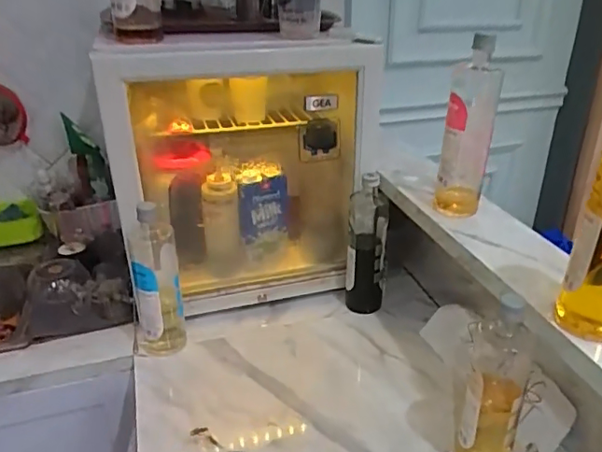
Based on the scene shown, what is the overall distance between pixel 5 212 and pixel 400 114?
1.055 metres

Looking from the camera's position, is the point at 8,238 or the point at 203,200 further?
the point at 8,238

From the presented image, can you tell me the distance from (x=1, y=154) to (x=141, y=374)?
711mm

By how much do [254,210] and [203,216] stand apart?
9.7cm

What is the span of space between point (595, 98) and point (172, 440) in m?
1.388

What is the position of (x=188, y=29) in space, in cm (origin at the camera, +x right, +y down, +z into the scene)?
(-19.6, -34.3, 94.4)

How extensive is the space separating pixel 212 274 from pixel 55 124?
1.826 feet

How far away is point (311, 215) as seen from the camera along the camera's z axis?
1096 mm

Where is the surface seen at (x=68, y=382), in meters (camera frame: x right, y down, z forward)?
(-0.388, 0.262, 0.919)

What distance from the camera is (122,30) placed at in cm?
88.4

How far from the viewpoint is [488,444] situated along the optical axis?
0.693 metres

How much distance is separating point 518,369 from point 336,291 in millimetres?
466

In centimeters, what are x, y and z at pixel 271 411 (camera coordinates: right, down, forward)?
(-4.4, 27.7, 79.9)

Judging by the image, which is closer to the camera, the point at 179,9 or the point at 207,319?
the point at 207,319

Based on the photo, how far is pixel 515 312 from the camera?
590 millimetres

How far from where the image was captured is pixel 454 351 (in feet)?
2.947

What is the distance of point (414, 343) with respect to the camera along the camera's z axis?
96.6 cm

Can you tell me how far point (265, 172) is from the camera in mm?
983

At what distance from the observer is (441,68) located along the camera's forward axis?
63.11 inches

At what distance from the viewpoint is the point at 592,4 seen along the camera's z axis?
4.472 ft

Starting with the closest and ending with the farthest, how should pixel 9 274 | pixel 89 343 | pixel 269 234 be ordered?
pixel 89 343
pixel 269 234
pixel 9 274

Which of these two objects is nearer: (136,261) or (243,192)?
(136,261)

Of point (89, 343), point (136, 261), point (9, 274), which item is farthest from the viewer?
point (9, 274)
